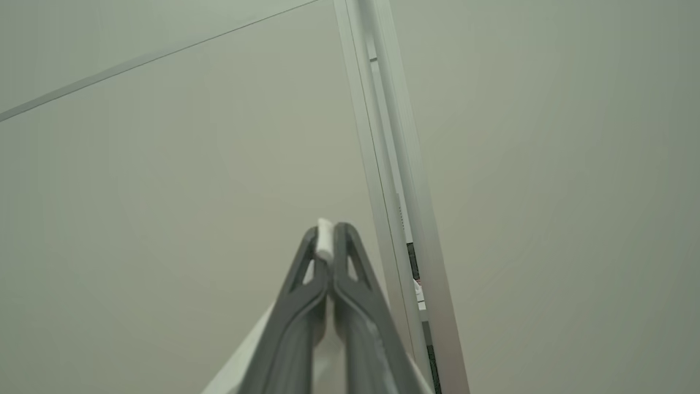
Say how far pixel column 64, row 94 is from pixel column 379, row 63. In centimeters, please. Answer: 53.1 centimeters
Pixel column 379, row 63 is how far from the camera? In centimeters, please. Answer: 45.8 centimeters
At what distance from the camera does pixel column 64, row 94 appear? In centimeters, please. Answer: 56.5 centimeters
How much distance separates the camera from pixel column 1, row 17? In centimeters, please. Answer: 60.5 centimeters
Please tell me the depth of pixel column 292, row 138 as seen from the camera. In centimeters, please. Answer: 48.0 centimeters
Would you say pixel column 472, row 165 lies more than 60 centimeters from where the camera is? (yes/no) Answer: no
